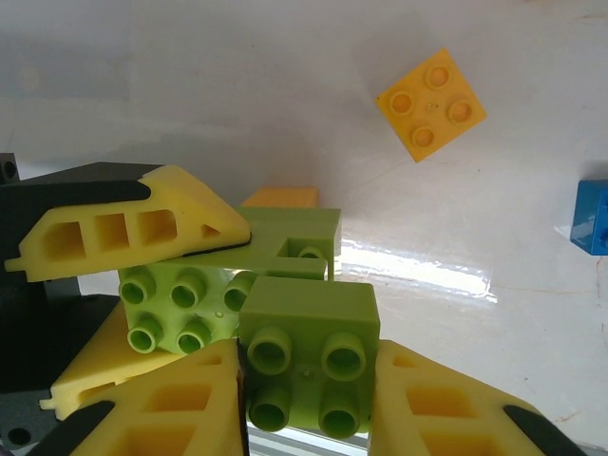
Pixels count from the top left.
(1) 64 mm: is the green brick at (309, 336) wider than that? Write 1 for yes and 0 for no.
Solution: 0
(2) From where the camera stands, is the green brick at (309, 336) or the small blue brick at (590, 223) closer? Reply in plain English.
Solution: Between the green brick at (309, 336) and the small blue brick at (590, 223), the one closer to the camera is the green brick.
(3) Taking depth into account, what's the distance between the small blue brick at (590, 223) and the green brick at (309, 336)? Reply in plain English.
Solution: distance from the small blue brick at (590, 223) to the green brick at (309, 336) is roughly 0.161 m
